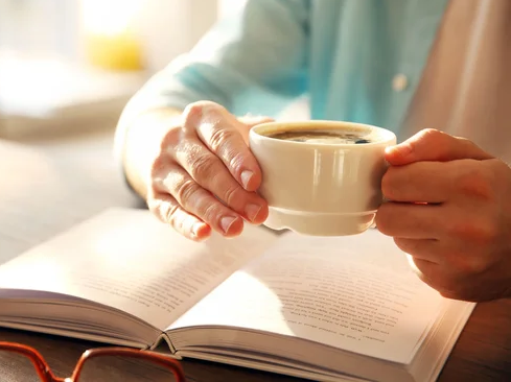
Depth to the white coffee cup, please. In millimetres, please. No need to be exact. 649
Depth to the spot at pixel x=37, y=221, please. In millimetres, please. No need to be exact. 921
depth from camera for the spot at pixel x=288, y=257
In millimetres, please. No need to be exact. 773
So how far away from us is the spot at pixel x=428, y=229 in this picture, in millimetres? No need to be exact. 665
